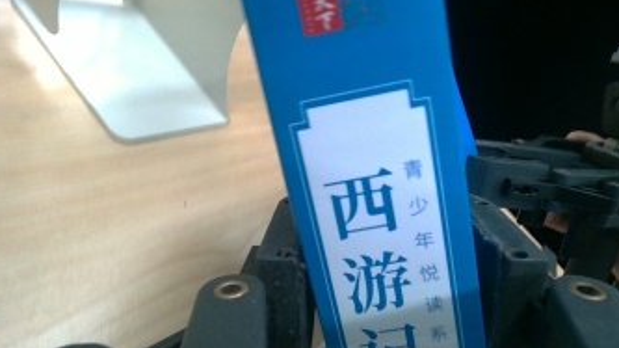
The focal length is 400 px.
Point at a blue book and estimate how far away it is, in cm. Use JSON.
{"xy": [350, 32], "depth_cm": 6.7}
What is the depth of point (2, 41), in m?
0.24
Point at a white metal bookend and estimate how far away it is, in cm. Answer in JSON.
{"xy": [138, 34], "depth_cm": 30.8}
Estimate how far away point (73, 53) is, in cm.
26.1
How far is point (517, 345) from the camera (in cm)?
7.8
